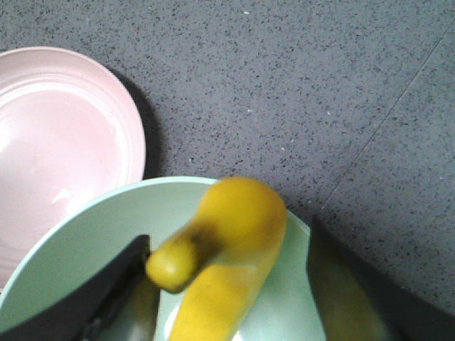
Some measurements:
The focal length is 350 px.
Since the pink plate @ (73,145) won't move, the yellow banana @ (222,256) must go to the left in the image to meet it.
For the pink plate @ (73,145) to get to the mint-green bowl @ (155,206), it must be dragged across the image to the right.
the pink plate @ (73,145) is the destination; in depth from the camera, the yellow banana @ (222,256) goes farther
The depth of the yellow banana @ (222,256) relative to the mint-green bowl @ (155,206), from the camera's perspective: closer.
